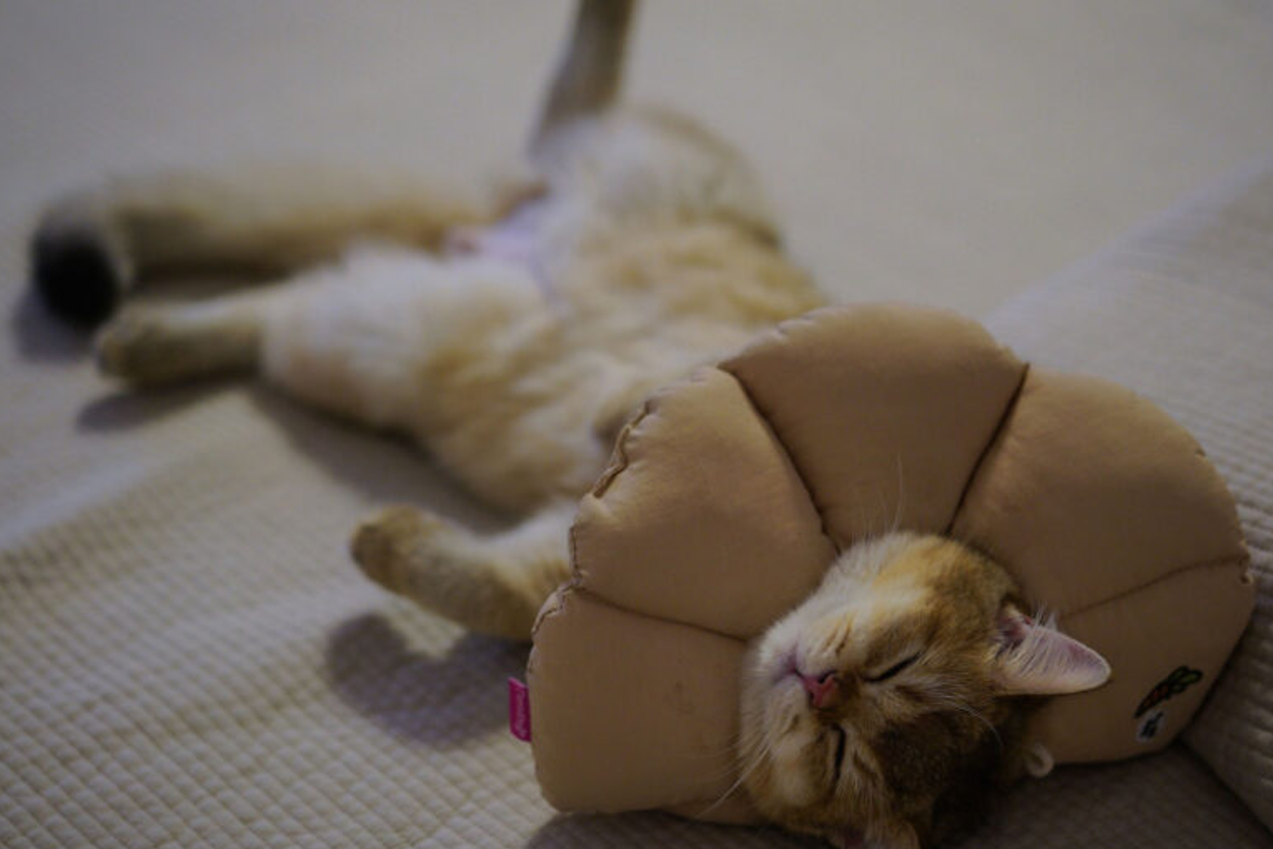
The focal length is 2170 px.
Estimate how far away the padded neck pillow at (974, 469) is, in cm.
74.1
